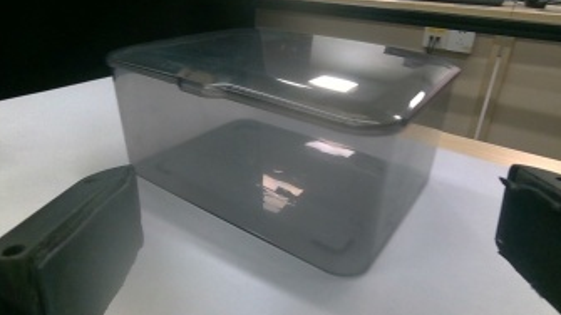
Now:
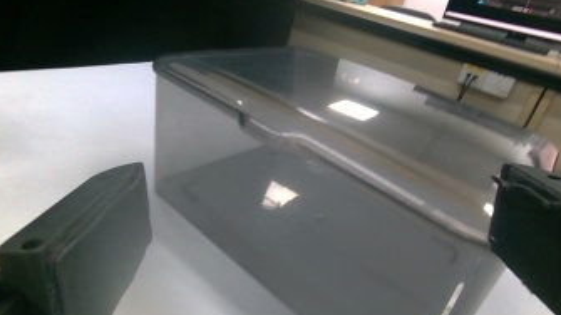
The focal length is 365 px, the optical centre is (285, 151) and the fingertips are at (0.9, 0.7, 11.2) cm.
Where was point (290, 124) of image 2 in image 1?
[222, 78]
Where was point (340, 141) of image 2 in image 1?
[265, 84]
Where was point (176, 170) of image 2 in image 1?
[150, 151]
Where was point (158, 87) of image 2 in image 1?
[114, 80]
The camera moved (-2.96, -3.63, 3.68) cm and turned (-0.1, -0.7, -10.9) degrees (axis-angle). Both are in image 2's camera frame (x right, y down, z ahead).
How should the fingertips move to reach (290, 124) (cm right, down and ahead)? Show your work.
Same point in image 1: (222, 78)
Lens distortion: small
With the camera's turn undone = (222, 78) rotated by (0.1, 0.7, 10.9) degrees = (241, 67)
Disparity in y = 67 - 124 = -57 px
Pixels from centre = 67 - 151 = -84 px
Depth = (focal length × move down - pixels from centre × move ahead) / disparity = (365 × (-3.63) - (-84) × 3.68) / (-57) = (-1324.95 - (-309.12)) / (-57) = -1015.83 / (-57) = 17.8 cm
Right of the camera = (x - centre x) × depth / focal length = (290 - 285) × 17.8 / 365 = 0.2 cm
Down from the camera = (y - centre y) × depth / focal length = (124 - 151) × 17.8 / 365 = -1.3 cm
From the fingertips = (right, down, depth) - fingertips = (0.2, -1.3, 17.8) - (0.9, 0.7, 11.2) = (-0.7, -2.0, 6.6) cm
If I closed now, would that point be between the fingertips? no
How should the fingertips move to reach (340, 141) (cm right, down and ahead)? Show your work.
Same point in image 1: (265, 84)
Lens distortion: small
With the camera's turn undone = (265, 84) rotated by (0.1, 0.7, 10.9) degrees = (283, 81)
Disparity in y = 81 - 141 = -60 px
Pixels from centre = 81 - 151 = -70 px
Depth = (focal length × move down - pixels from centre × move ahead) / disparity = (365 × (-3.63) - (-70) × 3.68) / (-60) = (-1324.95 - (-257.6)) / (-60) = -1067.35 / (-60) = 17.8 cm
Right of the camera = (x - centre x) × depth / focal length = (340 - 285) × 17.8 / 365 = 2.7 cm
Down from the camera = (y - centre y) × depth / focal length = (141 - 151) × 17.8 / 365 = -0.5 cm
From the fingertips = (right, down, depth) - fingertips = (2.7, -0.5, 17.8) - (0.9, 0.7, 11.2) = (1.8, -1.2, 6.6) cm
If I closed now, would that point be between the fingertips? no
